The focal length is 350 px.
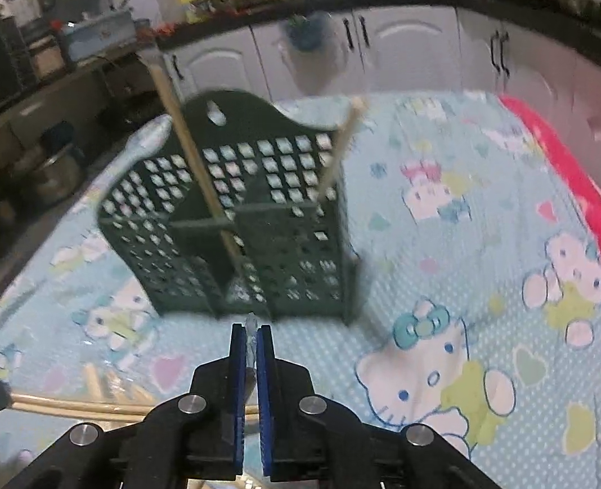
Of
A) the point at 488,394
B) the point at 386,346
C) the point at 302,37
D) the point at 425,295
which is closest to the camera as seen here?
the point at 488,394

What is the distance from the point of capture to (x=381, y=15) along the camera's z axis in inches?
42.46

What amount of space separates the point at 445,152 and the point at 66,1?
1.465 meters

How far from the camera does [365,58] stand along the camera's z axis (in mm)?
1210

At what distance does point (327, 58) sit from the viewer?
48.82 inches

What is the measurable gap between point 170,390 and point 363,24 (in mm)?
1345

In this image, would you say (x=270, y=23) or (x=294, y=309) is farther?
(x=270, y=23)

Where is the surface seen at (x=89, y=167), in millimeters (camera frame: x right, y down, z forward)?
(-745, -285, 1047)

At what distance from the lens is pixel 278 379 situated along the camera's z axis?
91mm

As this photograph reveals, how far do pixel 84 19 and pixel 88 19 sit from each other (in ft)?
0.410

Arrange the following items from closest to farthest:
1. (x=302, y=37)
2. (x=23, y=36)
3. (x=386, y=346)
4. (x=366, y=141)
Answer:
1. (x=386, y=346)
2. (x=366, y=141)
3. (x=23, y=36)
4. (x=302, y=37)

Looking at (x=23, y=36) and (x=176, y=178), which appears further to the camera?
(x=23, y=36)

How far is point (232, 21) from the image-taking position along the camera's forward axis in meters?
1.172

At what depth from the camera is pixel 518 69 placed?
0.661m

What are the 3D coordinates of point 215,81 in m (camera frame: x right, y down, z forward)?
(-0.351, -0.716, 1.366)

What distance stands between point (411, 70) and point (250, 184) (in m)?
1.267

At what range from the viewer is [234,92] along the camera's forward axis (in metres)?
0.225

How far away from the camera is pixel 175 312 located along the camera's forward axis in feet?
0.947

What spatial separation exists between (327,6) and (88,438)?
55.56 inches

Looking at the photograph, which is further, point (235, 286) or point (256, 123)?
point (235, 286)

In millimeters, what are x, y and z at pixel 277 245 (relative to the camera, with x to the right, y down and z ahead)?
(-14, 1, 217)

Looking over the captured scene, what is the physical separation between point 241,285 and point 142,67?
1.498 meters

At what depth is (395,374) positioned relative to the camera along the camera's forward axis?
0.703ft
